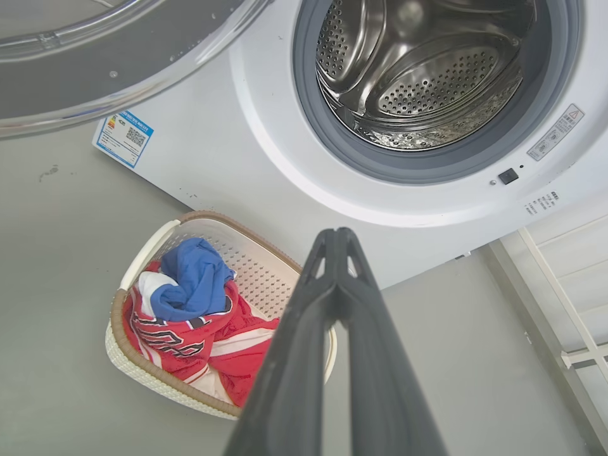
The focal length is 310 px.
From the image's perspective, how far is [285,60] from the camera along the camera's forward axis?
402 mm

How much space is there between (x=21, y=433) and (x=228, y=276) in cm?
28.9

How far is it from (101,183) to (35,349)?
0.896 feet

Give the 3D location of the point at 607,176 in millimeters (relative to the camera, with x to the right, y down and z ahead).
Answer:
(428, -73, 378)

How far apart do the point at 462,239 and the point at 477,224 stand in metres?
0.041

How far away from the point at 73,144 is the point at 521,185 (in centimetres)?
75.2

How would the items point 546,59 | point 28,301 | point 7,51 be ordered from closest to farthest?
1. point 7,51
2. point 546,59
3. point 28,301

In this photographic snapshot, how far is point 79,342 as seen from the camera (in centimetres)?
44.9

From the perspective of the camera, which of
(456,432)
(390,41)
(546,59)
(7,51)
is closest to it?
(7,51)

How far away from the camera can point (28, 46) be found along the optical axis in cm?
22.6

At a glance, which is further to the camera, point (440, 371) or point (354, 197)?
point (440, 371)

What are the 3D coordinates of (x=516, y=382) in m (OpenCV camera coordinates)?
(0.861, 0.636, 1.163)

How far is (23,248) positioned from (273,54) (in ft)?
1.423

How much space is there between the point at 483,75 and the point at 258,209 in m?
0.588

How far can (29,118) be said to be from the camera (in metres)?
0.222

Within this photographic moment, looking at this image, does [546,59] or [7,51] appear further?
[546,59]

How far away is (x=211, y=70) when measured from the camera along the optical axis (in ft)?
1.356

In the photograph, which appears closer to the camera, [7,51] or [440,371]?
[7,51]

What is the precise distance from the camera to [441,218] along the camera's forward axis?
51.2 cm

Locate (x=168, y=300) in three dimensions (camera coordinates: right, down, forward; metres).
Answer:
(-0.158, 0.085, 0.386)

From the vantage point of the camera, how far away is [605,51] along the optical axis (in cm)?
29.7

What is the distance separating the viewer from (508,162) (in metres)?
0.425

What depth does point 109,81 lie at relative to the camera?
0.248 meters
